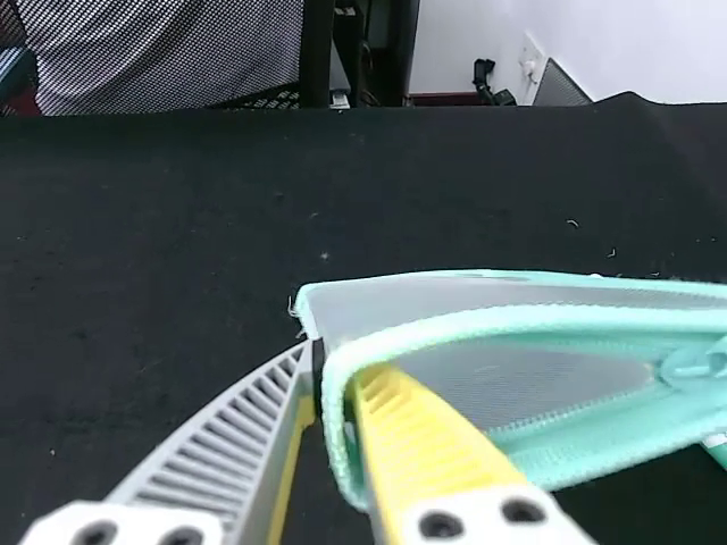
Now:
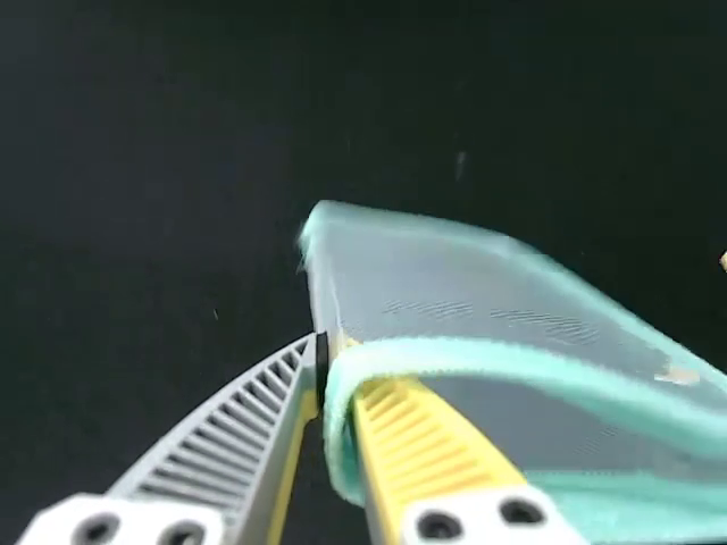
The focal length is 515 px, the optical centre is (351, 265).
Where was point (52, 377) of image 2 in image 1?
out of view
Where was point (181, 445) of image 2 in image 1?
on the gripper
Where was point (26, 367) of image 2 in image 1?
out of view
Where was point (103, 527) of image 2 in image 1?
on the gripper
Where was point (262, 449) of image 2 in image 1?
on the gripper
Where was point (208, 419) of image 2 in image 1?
on the gripper
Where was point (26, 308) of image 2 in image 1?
out of view
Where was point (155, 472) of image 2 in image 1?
on the gripper
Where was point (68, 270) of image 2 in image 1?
out of view
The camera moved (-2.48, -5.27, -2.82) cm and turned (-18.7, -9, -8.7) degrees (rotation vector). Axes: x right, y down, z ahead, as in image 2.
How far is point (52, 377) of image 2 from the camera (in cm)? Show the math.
In image 1: out of view, so can't triangulate
Estimated depth ~ 29.5 cm
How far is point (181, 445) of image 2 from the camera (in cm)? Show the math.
In image 1: it moves with the camera, so can't triangulate
Estimated depth ~ 8.8 cm
